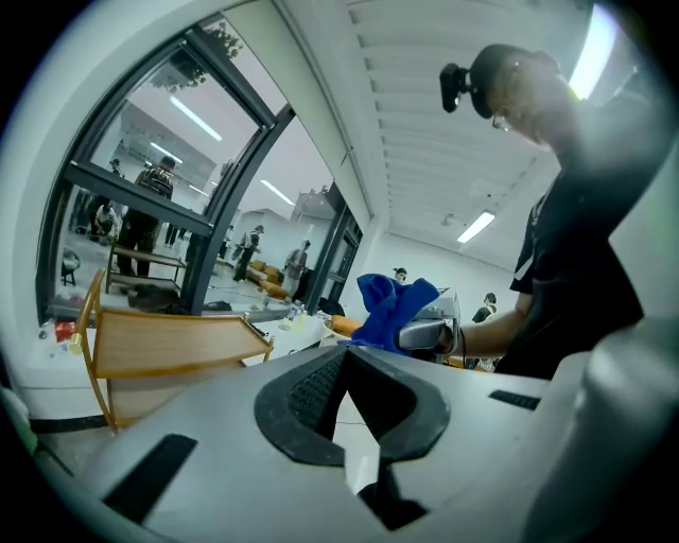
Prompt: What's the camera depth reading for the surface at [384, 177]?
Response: Roughly 240 centimetres.

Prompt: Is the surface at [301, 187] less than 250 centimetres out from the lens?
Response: Yes.

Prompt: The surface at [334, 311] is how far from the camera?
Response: Roughly 256 centimetres.

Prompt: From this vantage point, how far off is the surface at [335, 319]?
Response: Roughly 206 centimetres.

